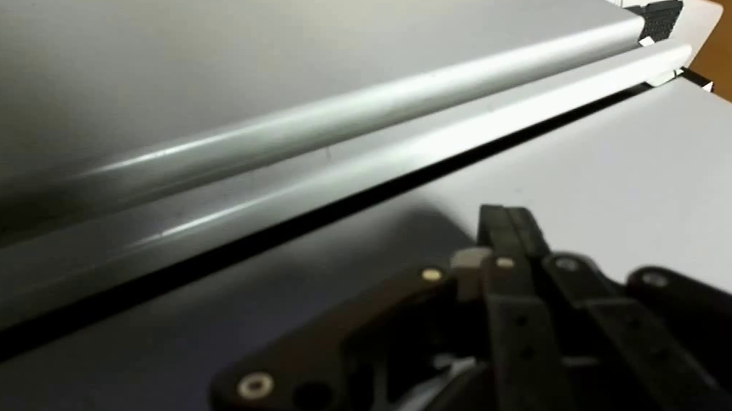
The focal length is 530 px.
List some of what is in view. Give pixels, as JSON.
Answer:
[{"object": "keyboard", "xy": [660, 16]}]

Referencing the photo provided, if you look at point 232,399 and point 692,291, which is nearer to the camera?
point 232,399

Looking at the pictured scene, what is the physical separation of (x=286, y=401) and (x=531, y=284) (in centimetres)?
6.4

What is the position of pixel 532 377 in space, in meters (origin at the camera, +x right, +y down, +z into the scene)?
(0.027, 0.028, 0.084)

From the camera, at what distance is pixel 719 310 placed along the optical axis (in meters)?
0.11

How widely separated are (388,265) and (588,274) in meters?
0.10

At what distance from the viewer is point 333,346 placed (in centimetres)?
9.6

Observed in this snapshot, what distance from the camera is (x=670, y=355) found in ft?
0.30

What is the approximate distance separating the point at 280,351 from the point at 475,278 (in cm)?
5.5

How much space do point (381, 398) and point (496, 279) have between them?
37mm

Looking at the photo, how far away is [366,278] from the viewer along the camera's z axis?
203 millimetres

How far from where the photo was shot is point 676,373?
0.09m

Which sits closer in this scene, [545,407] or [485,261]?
[545,407]

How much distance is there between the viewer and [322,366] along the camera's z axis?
9.2cm

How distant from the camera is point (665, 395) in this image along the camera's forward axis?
0.08 meters

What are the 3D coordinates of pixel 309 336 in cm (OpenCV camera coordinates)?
(-1.0, 2.4, 9.9)

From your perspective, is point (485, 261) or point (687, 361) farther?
point (485, 261)

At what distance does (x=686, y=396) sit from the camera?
81 millimetres
